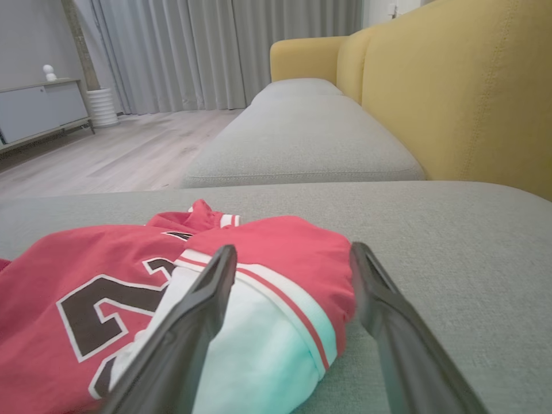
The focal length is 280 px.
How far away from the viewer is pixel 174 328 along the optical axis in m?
0.07

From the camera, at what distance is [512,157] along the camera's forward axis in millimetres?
499

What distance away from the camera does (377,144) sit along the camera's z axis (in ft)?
2.23

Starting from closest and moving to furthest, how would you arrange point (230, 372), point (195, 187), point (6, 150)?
point (230, 372), point (195, 187), point (6, 150)

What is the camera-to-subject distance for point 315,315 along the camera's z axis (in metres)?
0.14

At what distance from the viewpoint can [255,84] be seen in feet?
11.87

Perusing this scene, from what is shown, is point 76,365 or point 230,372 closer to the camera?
point 230,372

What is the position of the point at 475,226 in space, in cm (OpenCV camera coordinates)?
(22.0, 2.1, 29.8)

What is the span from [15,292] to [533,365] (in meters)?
0.35

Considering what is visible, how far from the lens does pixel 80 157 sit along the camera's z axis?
2.17 metres

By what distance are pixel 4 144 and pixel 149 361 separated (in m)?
2.71

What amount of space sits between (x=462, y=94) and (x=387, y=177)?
7.84 inches

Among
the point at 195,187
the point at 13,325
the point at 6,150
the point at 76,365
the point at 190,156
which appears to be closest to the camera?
the point at 76,365

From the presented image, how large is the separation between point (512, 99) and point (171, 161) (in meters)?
1.79

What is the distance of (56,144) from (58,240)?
3.08 m

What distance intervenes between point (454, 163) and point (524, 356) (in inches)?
18.84

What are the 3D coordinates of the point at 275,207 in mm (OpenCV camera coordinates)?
(-1, 1, 360)

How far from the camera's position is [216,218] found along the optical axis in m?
0.28

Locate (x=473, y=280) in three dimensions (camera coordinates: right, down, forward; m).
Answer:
(0.166, 0.062, 0.224)

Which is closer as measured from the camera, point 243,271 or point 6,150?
point 243,271

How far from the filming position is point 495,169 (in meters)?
0.52

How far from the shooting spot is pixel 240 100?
370.1 cm

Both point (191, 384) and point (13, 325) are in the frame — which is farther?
point (13, 325)
